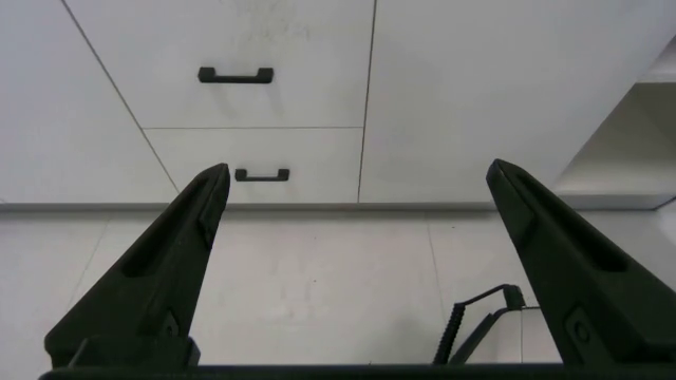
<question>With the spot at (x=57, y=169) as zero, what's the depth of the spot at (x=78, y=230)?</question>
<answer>approximately 0.153 m</answer>
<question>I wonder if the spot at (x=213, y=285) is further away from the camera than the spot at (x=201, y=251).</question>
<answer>yes</answer>
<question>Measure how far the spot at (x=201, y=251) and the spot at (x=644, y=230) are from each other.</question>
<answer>approximately 1.041 m</answer>
